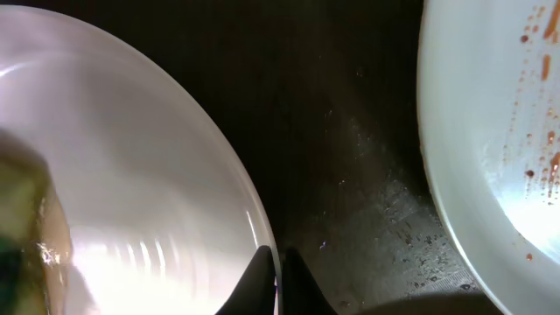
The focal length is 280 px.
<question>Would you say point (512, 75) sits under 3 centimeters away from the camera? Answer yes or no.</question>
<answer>no</answer>
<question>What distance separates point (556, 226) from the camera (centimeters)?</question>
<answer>7.6 centimeters</answer>
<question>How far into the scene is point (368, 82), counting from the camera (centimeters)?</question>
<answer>8.9 centimeters</answer>
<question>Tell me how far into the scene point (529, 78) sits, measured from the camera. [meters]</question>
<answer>0.070 meters</answer>
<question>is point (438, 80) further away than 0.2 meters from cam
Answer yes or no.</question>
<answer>no</answer>
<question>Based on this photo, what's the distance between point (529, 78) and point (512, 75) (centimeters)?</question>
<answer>0.4 centimeters</answer>
